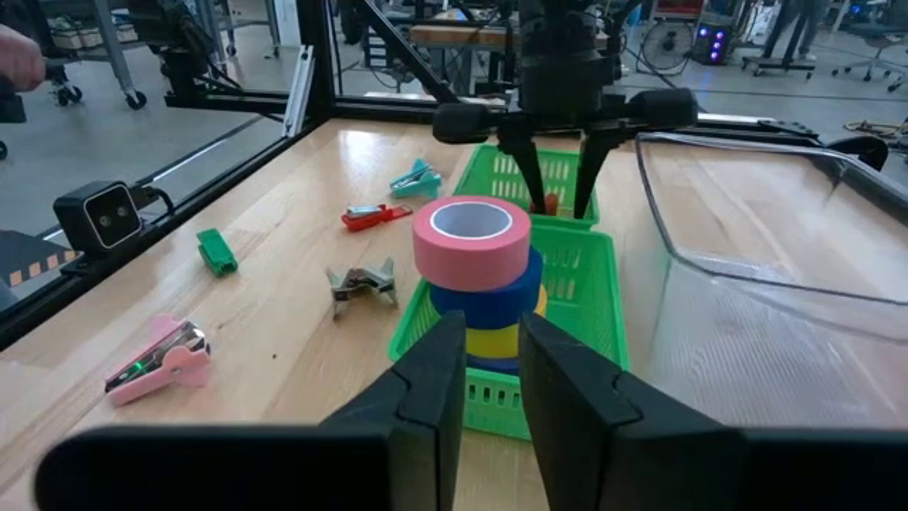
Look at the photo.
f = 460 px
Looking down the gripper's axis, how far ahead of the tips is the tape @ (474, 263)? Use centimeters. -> roughly 10.5 cm
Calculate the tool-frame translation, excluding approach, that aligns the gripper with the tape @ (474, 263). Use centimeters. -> 0.1 cm to the left / 2.4 cm down
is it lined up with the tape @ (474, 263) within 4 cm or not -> yep
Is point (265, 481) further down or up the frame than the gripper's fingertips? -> down
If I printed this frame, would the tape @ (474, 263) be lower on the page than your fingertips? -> nope
